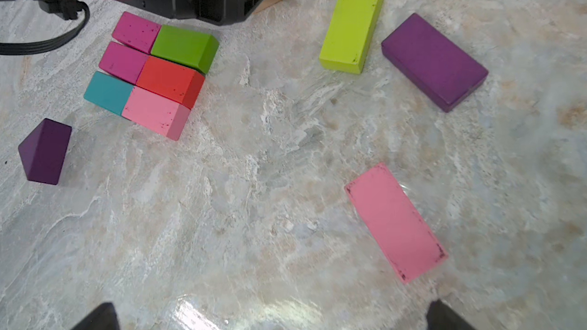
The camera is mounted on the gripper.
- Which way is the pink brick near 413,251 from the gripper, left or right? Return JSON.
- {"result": "right"}
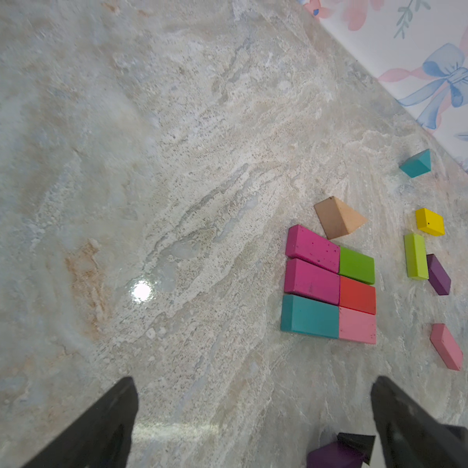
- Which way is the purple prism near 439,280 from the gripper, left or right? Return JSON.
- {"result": "right"}
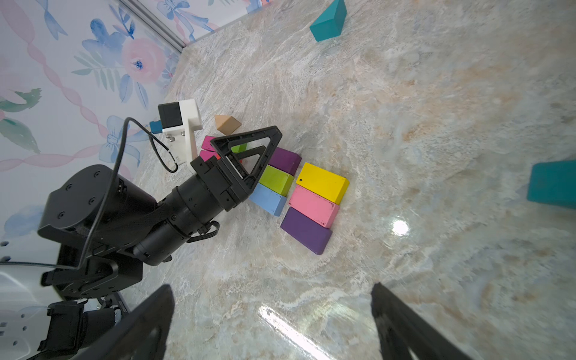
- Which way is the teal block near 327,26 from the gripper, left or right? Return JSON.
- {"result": "right"}
